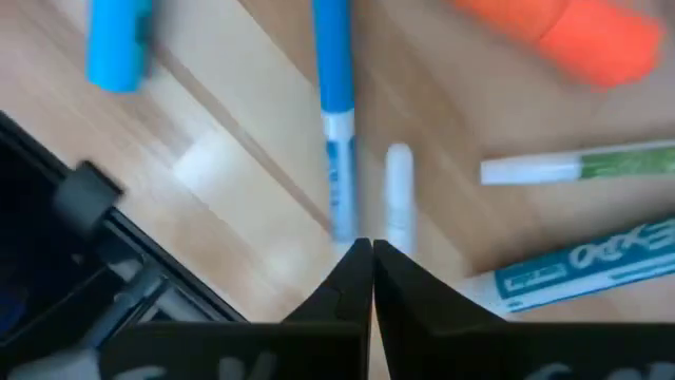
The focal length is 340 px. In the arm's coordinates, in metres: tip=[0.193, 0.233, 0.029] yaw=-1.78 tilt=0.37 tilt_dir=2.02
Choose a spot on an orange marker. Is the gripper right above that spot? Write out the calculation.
Orange marker: at (601, 40)
Going straight down, the gripper lands at: (391, 192)
Error right in the image ≈ 0.049 m
Error up in the image ≈ 0.061 m
Image right, in the arm's axes = (cos(yaw), sin(yaw)) = (cos(-1.78), sin(-1.78)) = (-0.208, -0.978)
Image up, in the arm's axes = (-sin(yaw), cos(yaw)) = (0.978, -0.208)
Move = error right × image right + error up × image up = 0.049 × (-0.208, -0.978) + 0.061 × (0.978, -0.208) = (0.049, -0.061) m
New position = tip + move = (0.193, 0.233) + (0.049, -0.061) = (0.242, 0.172) m
Distance to move = √(0.049² + (-0.061)²) = 0.078 m
Lined up (within 0.02 m)? 0.078 ≥ 0.02, so no
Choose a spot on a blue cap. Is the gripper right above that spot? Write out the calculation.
Blue cap: at (331, 25)
Going straight down, the gripper lands at: (391, 192)
Error right in the image ≈ -0.023 m
Error up in the image ≈ 0.060 m
Image right, in the arm's axes = (cos(yaw), sin(yaw)) = (cos(-1.78), sin(-1.78)) = (-0.208, -0.978)
Image up, in the arm's axes = (-sin(yaw), cos(yaw)) = (0.978, -0.208)
Move = error right × image right + error up × image up = -0.023 × (-0.208, -0.978) + 0.060 × (0.978, -0.208) = (0.063, 0.010) m
New position = tip + move = (0.193, 0.233) + (0.063, 0.010) = (0.256, 0.243) m
Distance to move = √(0.063² + 0.010²) = 0.064 m
Lined up (within 0.02 m)? 0.064 ≥ 0.02, so no
